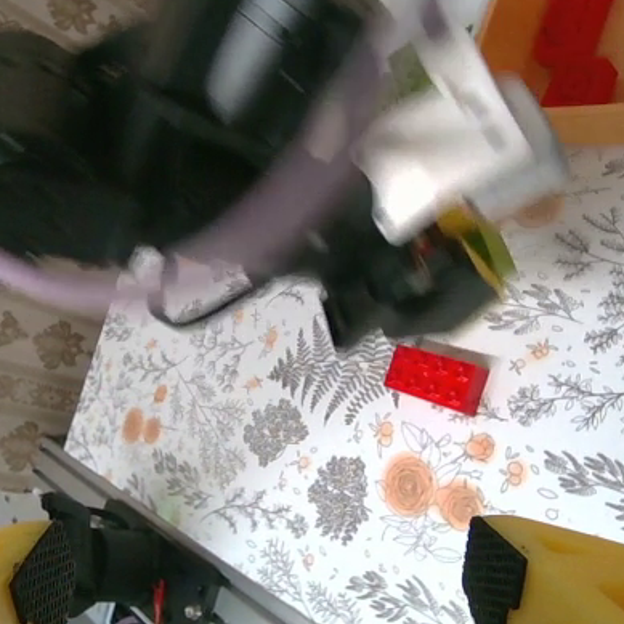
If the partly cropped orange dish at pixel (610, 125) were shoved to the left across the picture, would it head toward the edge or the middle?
the middle
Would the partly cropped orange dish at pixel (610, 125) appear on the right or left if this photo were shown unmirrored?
right
